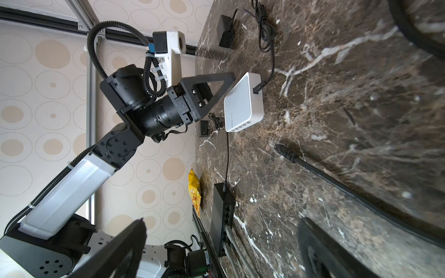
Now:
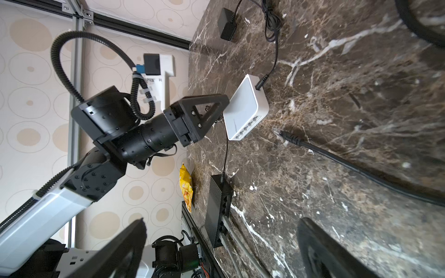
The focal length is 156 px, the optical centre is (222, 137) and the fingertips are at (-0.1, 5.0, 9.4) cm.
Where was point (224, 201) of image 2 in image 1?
[227, 211]
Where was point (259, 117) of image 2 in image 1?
[253, 122]
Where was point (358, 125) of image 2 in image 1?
[353, 143]
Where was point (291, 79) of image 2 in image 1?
[285, 89]
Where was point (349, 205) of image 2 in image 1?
[346, 232]
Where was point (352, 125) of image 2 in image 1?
[347, 143]
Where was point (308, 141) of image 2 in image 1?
[303, 157]
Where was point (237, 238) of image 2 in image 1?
[239, 251]
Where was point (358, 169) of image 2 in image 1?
[353, 193]
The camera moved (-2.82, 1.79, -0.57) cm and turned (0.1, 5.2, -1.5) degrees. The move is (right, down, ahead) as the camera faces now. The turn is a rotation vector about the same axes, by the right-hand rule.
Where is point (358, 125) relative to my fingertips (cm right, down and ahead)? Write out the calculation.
In image 1: (353, 143)
Lens distortion: small
Corrected for the turn = (353, 143) rotated by (-0.1, -5.2, 1.5) degrees = (330, 146)
Shift in x = 330 - 358 = -28 px
Pixels from centre = 330 - 222 = 108 px
Depth = (focal length · move right - pixels from centre · move ahead) / shift = (156 · (-2.82) - 108 · (-0.57)) / (-28) = (-439.92 - (-61.56)) / (-28) = -378.36 / (-28) = 13.5 cm
Right of the camera = (x - centre x) · depth / focal length = (358 - 222) · 13.5 / 156 = 11.8 cm
Down from the camera = (y - centre y) · depth / focal length = (125 - 137) · 13.5 / 156 = -1.0 cm
From the fingertips = (right, down, depth) - fingertips = (11.8, -1.0, 13.5) - (-0.1, 5.0, 9.4) = (11.9, -6.0, 4.1) cm
Would the fingertips close on that exact spot? no
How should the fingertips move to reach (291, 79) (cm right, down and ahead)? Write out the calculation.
In image 1: (285, 89)
Lens distortion: small
Corrected for the turn = (285, 89) rotated by (-0.1, -5.2, 1.5) degrees = (270, 92)
Shift in x = 270 - 291 = -21 px
Pixels from centre = 270 - 222 = 48 px
Depth = (focal length · move right - pixels from centre · move ahead) / shift = (156 · (-2.82) - 48 · (-0.57)) / (-21) = (-439.92 - (-27.36)) / (-21) = -412.56 / (-21) = 19.6 cm
Right of the camera ≈ 8.7 cm
Down from the camera ≈ -6.9 cm
From the fingertips = (right, down, depth) - fingertips = (8.7, -6.9, 19.6) - (-0.1, 5.0, 9.4) = (8.8, -11.9, 10.2) cm
Would the fingertips close on that exact spot? no
